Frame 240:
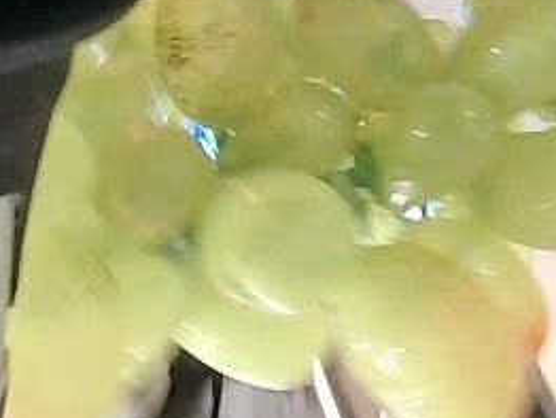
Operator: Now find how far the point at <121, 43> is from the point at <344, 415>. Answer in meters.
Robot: 0.230m
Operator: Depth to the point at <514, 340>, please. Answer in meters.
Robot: 0.105m
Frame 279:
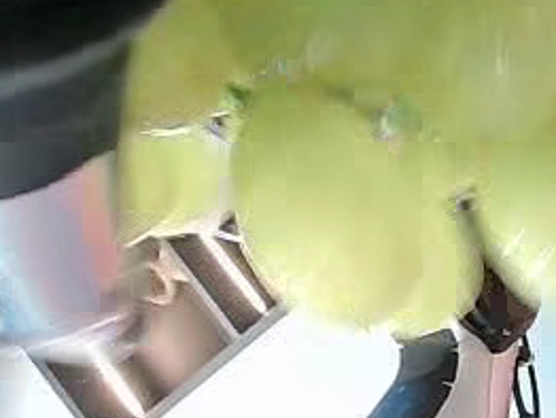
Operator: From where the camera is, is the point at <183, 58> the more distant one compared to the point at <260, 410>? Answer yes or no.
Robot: no
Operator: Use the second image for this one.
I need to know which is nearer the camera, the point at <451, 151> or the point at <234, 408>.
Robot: the point at <451, 151>
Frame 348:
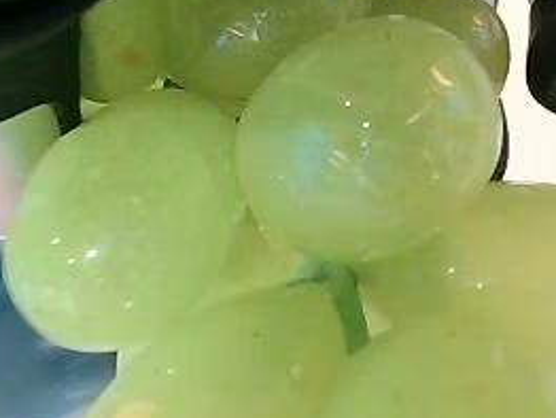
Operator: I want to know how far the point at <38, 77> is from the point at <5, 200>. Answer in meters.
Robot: 0.019m
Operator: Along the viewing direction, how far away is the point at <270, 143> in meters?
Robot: 0.077m
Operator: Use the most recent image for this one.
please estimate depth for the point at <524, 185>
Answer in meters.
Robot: 0.086m
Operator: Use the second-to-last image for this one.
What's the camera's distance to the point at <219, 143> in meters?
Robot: 0.101m
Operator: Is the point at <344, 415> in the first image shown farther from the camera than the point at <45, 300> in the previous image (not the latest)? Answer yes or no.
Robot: yes
